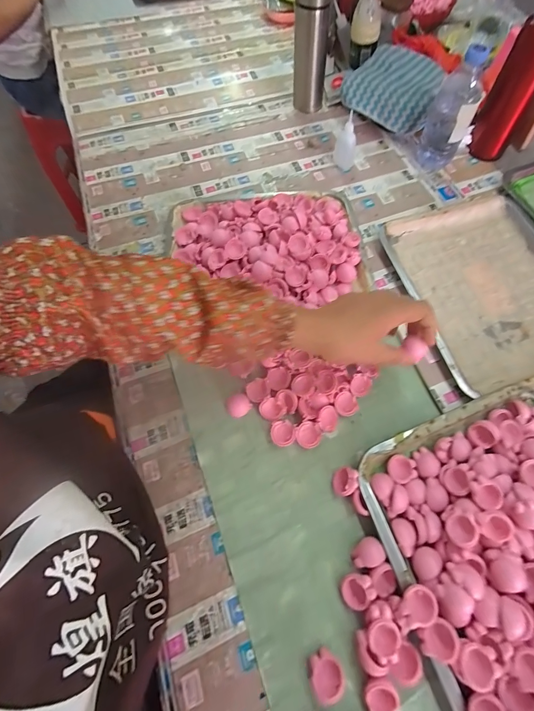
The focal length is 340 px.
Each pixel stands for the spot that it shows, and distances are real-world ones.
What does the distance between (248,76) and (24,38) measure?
2.306ft

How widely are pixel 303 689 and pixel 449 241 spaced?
585 mm

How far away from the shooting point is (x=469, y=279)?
1.619 feet

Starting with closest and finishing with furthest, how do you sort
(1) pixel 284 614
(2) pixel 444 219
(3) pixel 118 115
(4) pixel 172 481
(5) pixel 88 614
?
(5) pixel 88 614
(1) pixel 284 614
(4) pixel 172 481
(2) pixel 444 219
(3) pixel 118 115

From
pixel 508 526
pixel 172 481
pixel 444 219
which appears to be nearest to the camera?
pixel 508 526

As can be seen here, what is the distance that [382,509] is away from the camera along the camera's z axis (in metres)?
0.386

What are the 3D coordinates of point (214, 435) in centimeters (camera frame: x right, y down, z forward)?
(-5.8, 8.8, 43.9)

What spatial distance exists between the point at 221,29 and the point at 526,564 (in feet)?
4.106

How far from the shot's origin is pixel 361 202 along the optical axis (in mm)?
563

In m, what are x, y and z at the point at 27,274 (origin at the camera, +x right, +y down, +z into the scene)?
(-0.183, -0.068, 0.281)

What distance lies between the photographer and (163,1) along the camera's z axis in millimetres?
893

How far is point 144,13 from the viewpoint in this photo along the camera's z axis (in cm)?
87.8

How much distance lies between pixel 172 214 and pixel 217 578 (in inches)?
19.23

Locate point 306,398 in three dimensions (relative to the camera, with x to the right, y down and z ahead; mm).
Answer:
(53, 47, 429)

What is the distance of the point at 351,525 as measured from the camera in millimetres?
398

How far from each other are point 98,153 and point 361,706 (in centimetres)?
85.6

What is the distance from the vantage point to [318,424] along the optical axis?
421 mm

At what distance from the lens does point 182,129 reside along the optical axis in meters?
0.657

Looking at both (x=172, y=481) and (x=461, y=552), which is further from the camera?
(x=172, y=481)

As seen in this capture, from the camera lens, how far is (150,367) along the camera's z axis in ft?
1.559

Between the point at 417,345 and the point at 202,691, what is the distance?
1.261 ft

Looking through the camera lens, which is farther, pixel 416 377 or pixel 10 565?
pixel 416 377

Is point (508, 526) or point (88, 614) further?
point (508, 526)
